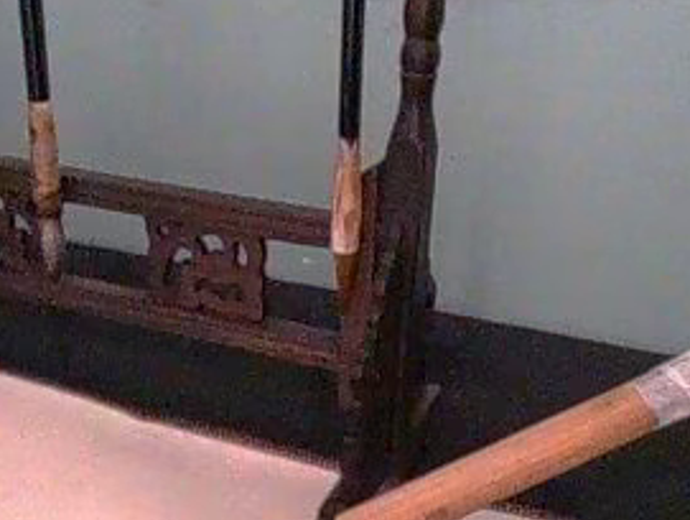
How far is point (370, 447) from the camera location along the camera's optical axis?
0.339 meters

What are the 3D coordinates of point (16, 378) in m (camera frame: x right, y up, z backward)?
(-0.146, -0.053, -0.443)

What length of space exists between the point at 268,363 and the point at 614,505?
0.169m

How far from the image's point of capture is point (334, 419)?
0.420 m

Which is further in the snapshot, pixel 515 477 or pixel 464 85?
pixel 464 85

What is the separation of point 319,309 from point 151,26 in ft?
0.568

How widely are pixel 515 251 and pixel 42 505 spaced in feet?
0.847

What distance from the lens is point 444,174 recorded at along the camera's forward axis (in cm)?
50.1

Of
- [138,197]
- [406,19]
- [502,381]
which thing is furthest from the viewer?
[502,381]

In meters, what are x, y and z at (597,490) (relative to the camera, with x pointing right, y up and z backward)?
(0.097, -0.089, -0.380)

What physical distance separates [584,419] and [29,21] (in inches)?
9.17

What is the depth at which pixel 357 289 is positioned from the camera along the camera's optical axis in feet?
1.090

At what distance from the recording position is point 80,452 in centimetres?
39.3

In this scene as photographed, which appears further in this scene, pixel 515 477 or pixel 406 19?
pixel 406 19

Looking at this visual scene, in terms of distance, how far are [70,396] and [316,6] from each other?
0.721 ft

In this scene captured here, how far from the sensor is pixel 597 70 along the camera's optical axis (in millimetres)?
454

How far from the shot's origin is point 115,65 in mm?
552

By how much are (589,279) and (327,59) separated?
0.168 meters

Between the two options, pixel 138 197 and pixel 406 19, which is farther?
pixel 138 197

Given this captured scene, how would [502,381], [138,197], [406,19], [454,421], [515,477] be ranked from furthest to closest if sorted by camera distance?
[502,381] → [454,421] → [138,197] → [406,19] → [515,477]

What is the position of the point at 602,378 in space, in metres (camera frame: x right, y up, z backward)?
(0.119, -0.055, -0.461)

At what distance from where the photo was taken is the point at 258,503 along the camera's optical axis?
1.202ft

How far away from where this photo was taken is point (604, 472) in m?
0.391
